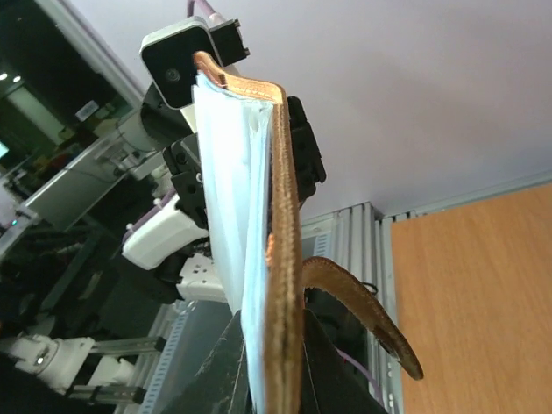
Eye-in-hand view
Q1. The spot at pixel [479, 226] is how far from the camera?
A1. 593mm

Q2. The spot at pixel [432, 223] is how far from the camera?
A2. 650mm

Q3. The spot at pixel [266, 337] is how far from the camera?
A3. 66mm

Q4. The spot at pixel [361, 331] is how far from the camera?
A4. 547mm

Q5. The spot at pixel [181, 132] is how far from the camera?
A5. 296mm

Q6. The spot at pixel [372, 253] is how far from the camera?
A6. 677mm

